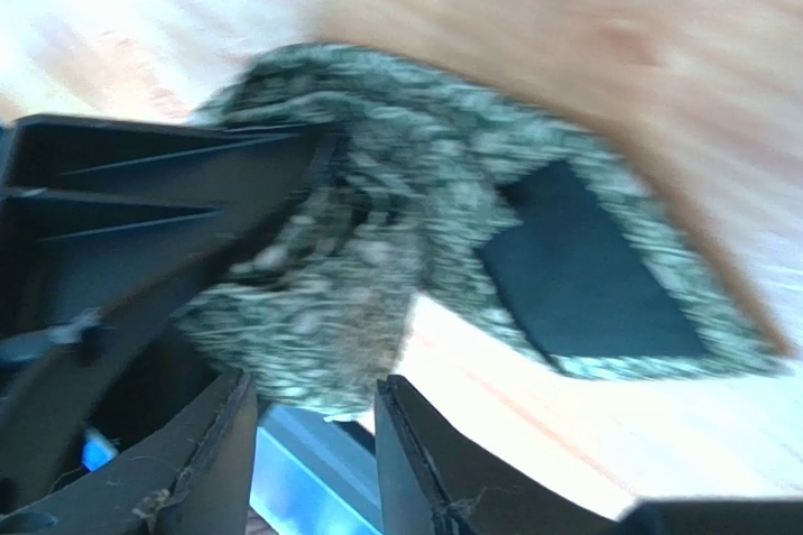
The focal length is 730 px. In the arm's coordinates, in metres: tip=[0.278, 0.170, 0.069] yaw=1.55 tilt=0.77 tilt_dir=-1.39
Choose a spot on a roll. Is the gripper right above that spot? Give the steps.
Roll: pixel (363, 268)
Going straight down, the gripper lands at: (469, 229)
Error right in the picture ≈ -0.013 m
Error up in the picture ≈ -0.005 m
Picture right, in the arm's axes = (cos(yaw), sin(yaw)) = (cos(1.55), sin(1.55)) = (0.021, 1.000)
Picture up, in the arm's axes = (-sin(yaw), cos(yaw)) = (-1.000, 0.021)
Move = error right × picture right + error up × picture up = -0.013 × (0.021, 1.000) + (-0.005) × (-1.000, 0.021) = (0.005, -0.013) m
Target = tip + move = (0.278, 0.170) + (0.005, -0.013) = (0.283, 0.157) m
Length of the move = √(0.005² + (-0.013)²) = 0.014 m
Lined up (within 0.02 m)? 0.014 < 0.02, so yes
